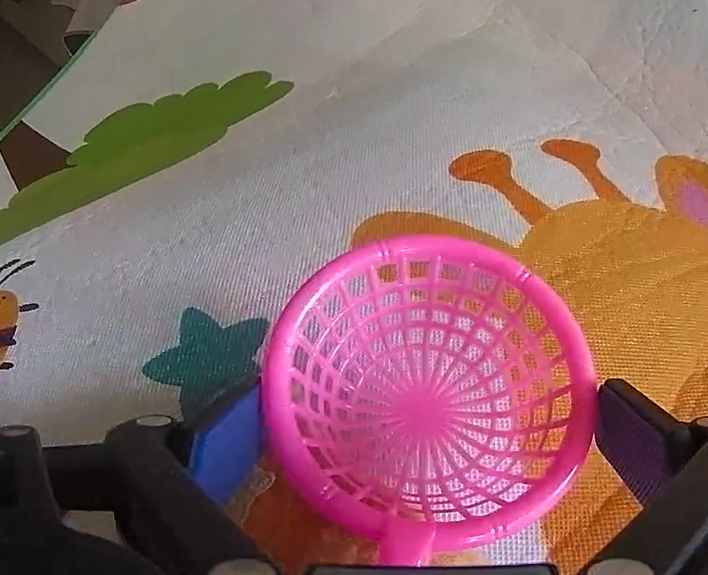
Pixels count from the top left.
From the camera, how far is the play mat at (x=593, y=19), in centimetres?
From the lens, the play mat at (x=593, y=19) is about 35.2 cm away.

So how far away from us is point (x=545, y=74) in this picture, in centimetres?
Point (x=545, y=74) has a depth from the camera of 34.2 cm.

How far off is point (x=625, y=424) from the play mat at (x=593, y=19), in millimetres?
Going straight from the play mat at (x=593, y=19) to point (x=625, y=424) covers 321 mm.

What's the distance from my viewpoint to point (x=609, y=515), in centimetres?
Point (x=609, y=515) appears at a camera distance of 16.8 cm.

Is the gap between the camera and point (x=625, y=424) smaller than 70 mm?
No.

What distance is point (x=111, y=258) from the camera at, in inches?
From where the picture was taken, point (x=111, y=258) is about 9.8 in away.

